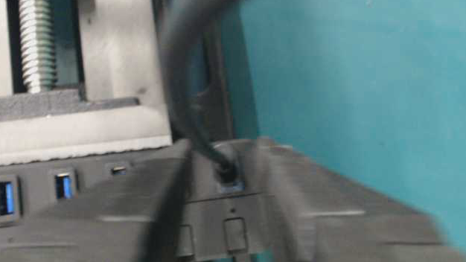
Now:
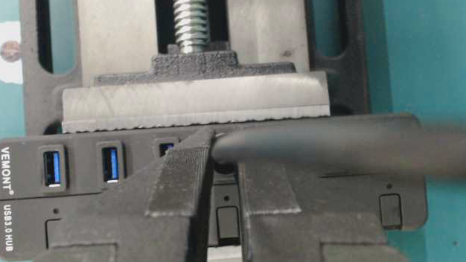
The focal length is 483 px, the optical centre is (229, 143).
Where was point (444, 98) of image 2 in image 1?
[308, 146]
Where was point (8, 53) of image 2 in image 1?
out of view
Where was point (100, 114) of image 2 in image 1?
out of view
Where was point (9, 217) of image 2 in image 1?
out of view
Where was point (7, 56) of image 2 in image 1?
out of view
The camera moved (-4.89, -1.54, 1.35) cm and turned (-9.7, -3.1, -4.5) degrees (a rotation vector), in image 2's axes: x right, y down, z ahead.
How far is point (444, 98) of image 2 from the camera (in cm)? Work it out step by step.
Same point in image 1: (308, 146)
Lens distortion: small
With the camera's turn undone = (308, 146) rotated by (9.7, 3.1, 4.5) degrees = (339, 71)
Disparity in x = 339 - 444 = -105 px
Pixels from centre = 339 - 229 = 110 px
Depth = (focal length × move right - pixels from centre × move ahead) / disparity = (483 × (-4.89) - 110 × 1.35) / (-105) = (-2361.87 - 148.5) / (-105) = -2510.37 / (-105) = 23.9 cm
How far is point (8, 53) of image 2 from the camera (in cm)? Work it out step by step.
Same point in image 1: out of view, so can't triangulate
Depth by eye ≈ 22.2 cm
